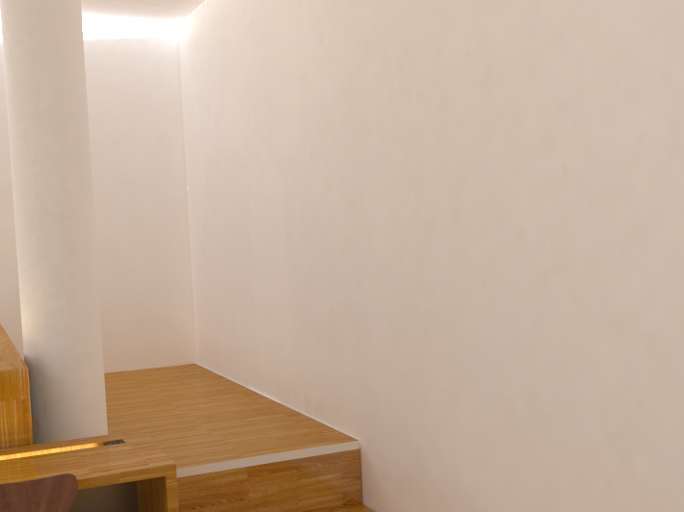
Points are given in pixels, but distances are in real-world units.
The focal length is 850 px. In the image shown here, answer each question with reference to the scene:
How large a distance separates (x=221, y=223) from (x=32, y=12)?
114 inches

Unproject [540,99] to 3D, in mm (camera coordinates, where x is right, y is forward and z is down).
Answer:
(754, 3260, -592)

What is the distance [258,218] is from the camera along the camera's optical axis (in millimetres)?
6327

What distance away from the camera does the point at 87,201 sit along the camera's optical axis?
476 cm

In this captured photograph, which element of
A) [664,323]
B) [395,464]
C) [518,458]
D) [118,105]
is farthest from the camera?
[118,105]

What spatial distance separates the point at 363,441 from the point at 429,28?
2306mm

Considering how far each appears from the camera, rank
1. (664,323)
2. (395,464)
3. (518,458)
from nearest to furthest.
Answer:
(664,323) → (518,458) → (395,464)

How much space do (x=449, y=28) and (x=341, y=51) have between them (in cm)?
115

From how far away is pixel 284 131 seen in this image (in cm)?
574

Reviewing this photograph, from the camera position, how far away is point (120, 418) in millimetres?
5817

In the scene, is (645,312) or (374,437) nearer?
(645,312)

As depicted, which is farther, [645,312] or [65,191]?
[65,191]

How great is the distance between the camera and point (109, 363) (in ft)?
25.9

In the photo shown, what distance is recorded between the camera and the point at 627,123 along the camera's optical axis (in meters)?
2.85

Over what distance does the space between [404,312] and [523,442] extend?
1.08 metres

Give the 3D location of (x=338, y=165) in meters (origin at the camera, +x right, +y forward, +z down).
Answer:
(-0.02, 4.98, -0.53)

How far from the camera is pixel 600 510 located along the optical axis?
3.06 meters

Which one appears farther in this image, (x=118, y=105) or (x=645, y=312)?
(x=118, y=105)

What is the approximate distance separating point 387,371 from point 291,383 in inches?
58.8

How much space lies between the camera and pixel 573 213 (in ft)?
10.2

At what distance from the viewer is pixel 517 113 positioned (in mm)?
3396

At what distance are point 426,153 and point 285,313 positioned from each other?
2.20 metres

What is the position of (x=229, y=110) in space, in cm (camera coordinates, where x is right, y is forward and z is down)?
(-89, 682, -116)
